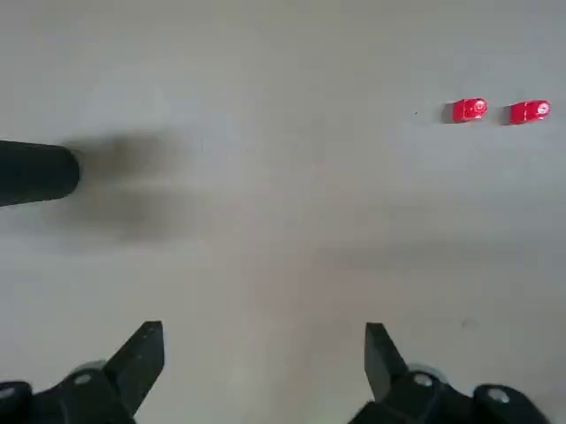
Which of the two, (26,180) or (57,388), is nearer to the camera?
(57,388)

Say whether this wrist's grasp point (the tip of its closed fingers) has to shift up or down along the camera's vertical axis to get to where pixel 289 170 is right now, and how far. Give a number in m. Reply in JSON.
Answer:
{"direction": "up", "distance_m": 0.134}

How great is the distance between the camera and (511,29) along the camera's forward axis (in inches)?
22.32

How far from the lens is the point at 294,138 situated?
0.606 m

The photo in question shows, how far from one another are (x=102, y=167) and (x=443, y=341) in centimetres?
72.0

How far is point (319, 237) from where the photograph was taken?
25.00 inches

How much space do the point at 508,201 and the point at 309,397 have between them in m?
0.529

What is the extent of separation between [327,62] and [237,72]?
155 millimetres

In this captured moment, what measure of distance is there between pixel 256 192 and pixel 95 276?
350mm

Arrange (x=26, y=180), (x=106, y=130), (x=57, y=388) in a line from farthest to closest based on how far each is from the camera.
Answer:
(x=106, y=130), (x=26, y=180), (x=57, y=388)

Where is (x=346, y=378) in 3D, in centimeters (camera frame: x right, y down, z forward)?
(12.2, 32.0, 67.5)

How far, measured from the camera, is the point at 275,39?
0.577m

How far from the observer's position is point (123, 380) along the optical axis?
0.367 feet

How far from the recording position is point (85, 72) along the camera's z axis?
58.9 cm

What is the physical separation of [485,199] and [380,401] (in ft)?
2.104

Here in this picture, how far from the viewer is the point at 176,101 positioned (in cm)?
59.5

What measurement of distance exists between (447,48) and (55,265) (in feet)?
2.662

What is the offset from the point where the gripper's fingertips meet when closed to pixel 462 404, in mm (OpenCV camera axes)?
(58, 2, -61)

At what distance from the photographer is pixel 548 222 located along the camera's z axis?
24.13 inches

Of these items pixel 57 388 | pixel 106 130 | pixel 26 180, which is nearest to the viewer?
pixel 57 388

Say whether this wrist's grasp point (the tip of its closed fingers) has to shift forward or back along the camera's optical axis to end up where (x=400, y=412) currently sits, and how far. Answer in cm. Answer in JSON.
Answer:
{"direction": "back", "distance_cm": 7.3}

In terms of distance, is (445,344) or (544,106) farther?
(445,344)

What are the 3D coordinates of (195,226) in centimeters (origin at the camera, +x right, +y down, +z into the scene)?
(-16.3, 1.8, 63.2)

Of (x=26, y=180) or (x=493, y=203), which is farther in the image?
(x=493, y=203)

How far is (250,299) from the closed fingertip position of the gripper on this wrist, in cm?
51.7

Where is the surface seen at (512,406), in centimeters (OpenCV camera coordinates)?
(5.7, 4.8, 8.5)

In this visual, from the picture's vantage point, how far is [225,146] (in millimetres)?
608
